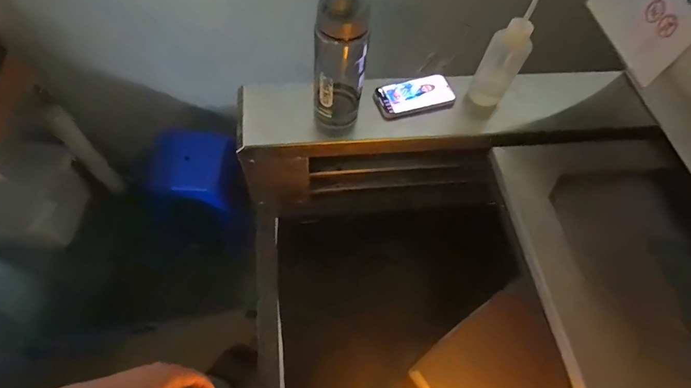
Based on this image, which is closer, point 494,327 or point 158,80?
point 494,327

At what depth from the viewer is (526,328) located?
774mm

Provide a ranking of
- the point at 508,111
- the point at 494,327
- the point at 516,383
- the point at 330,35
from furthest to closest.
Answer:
1. the point at 508,111
2. the point at 494,327
3. the point at 516,383
4. the point at 330,35

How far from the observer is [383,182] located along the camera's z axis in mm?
942

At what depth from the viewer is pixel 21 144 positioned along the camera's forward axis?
4.167 ft

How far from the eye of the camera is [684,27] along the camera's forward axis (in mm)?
544

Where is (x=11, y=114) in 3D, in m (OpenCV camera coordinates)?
(-1.083, -0.260, 1.206)

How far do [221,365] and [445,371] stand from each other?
2.734 feet

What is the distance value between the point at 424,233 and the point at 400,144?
1.253 ft

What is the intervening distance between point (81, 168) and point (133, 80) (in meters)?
0.432

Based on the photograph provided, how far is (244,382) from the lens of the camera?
4.162ft

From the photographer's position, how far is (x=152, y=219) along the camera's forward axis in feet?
5.796

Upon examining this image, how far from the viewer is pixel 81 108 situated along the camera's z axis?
1.516 m

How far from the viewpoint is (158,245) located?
1.790 metres

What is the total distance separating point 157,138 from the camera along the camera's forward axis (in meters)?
1.730

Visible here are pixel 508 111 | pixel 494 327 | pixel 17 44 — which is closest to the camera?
pixel 494 327

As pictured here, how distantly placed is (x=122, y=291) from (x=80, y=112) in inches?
32.45

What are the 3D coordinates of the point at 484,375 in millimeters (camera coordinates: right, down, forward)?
(296, 387, 806)

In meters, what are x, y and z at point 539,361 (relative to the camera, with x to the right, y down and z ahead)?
(0.372, 0.323, 0.733)

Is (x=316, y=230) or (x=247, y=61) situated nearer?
(x=316, y=230)

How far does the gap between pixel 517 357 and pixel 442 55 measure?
1.212 m

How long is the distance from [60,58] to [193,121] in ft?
1.739

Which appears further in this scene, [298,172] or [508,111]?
[508,111]
